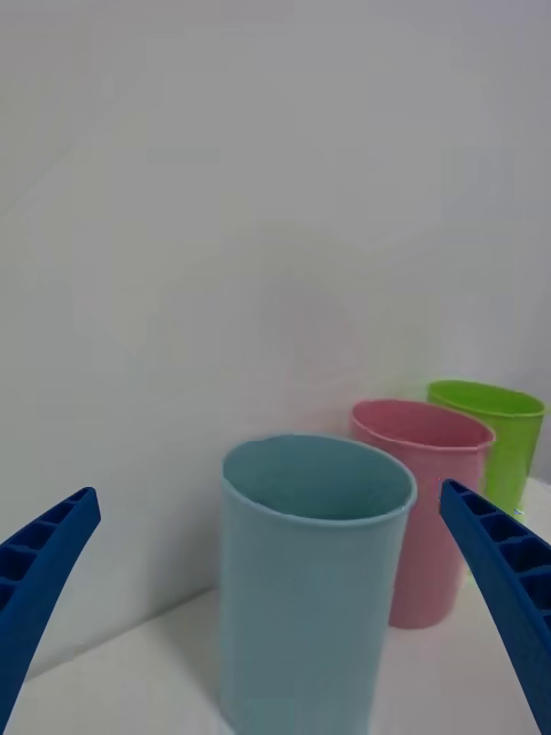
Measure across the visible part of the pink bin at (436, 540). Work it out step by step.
True size ≈ 24.1 cm
Edge pixels: (416, 400), (455, 598)
Apparent size = sqrt((455 - 416)^2 + (598 - 400)^2) = 202 px
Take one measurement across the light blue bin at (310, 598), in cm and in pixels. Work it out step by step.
True size ≈ 13.7 cm
Edge pixels: (220, 584), (391, 586)
Apparent size = sqrt((391 - 220)^2 + (586 - 584)^2) = 171 px
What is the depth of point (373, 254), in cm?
58.3
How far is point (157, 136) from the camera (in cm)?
38.3
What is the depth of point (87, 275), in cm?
37.4
